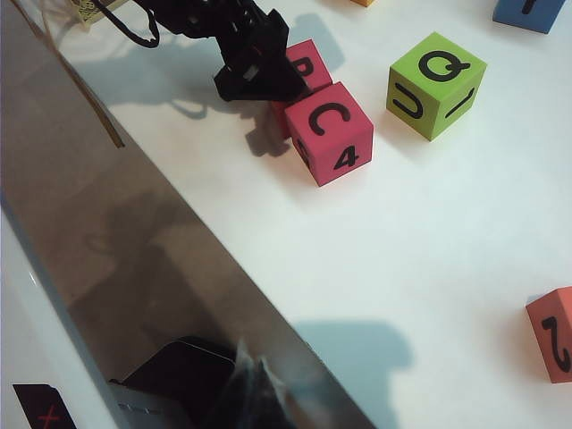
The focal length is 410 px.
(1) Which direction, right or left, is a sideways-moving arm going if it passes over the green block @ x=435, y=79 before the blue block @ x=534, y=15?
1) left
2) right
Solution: 2) right
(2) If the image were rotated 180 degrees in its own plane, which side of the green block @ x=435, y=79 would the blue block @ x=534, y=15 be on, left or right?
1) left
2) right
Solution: 1) left
